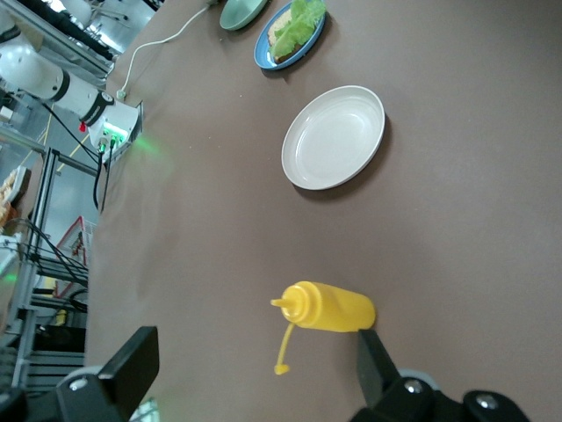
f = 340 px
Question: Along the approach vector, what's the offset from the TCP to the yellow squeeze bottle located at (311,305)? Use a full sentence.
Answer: Only counting the approach direction, the yellow squeeze bottle located at (311,305) is forward of the fingertip plane by 17.4 cm.

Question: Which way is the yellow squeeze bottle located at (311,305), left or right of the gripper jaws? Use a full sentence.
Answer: Relative to my fingers, the yellow squeeze bottle located at (311,305) is on my right.

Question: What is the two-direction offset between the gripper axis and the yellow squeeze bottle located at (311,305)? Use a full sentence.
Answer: In gripper coordinates, pointing the fingers straight at the yellow squeeze bottle located at (311,305) calls for a shift of 4.1 cm to the right and 5.5 cm down.

